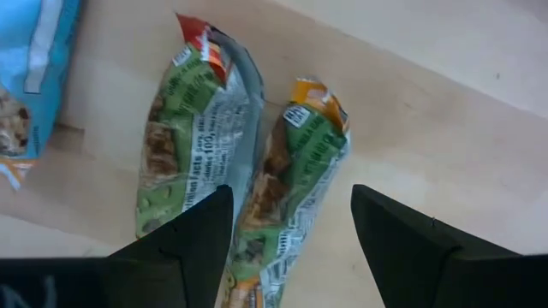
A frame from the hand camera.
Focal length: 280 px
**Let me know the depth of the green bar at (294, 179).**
That's 10.0cm.

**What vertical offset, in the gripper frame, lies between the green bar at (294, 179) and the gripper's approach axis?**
I'd say 1.1cm up.

